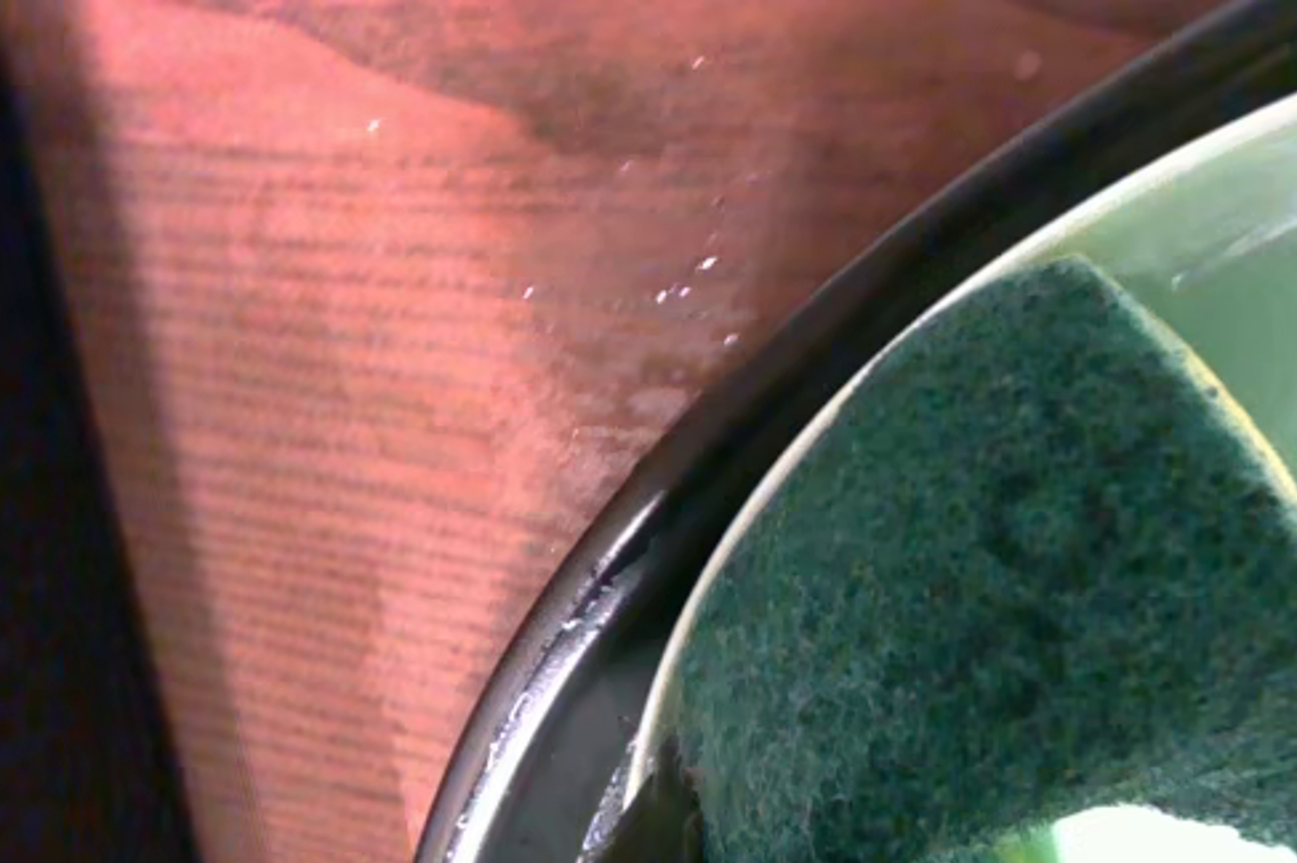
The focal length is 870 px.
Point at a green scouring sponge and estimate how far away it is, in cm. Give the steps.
Pixel: (1026, 629)
Opposite edges: (959, 299), (1040, 823)
Span in the image = sqrt((1040 - 959)^2 + (823 - 299)^2) = 530 px
Physical span ≈ 4.4 cm
Distance = focal length * physical span / span in the image = 870 * 4.4 / 530 = 7.2 cm
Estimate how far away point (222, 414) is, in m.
0.12
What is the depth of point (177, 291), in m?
0.12
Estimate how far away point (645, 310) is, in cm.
10.3
